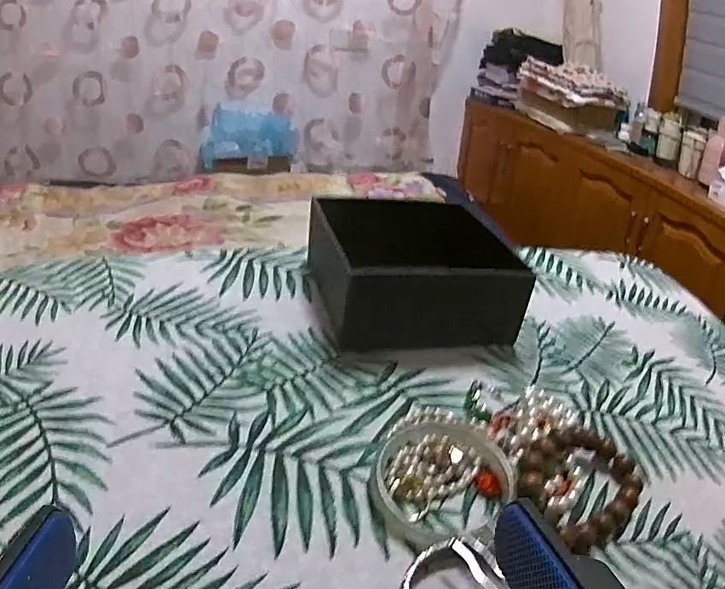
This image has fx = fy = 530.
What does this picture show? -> It shows an open black box and a small pile of jewelry on a leaf-patterned cloth in a room, seen from a gripper's camera.
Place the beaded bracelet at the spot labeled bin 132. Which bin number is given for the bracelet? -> Bin 132
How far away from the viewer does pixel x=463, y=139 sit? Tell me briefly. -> Pixel x=463, y=139 lies at roughly 2.40 m from the camera.
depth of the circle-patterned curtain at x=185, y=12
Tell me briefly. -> From where the picture was taken, the circle-patterned curtain at x=185, y=12 is about 1.78 m away.
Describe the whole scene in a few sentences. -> An open black box sits on a white cloth printed with green leaves, with a pile of beaded jewelry and bangles in front of it. Behind it are a floral fabric and a pale curtain patterned with circles. A wooden cabinet along the right side is topped with stacked items and bottles, and the blue tips of a gripper show at the bottom edge.
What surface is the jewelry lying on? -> A white cloth with green leaves
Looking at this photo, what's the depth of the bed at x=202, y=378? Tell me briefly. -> Measured from the camera, the bed at x=202, y=378 is 0.29 m away.
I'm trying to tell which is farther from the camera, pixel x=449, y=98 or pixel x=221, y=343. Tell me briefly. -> When pixel x=449, y=98 and pixel x=221, y=343 are compared by camera distance, the farther is pixel x=449, y=98.
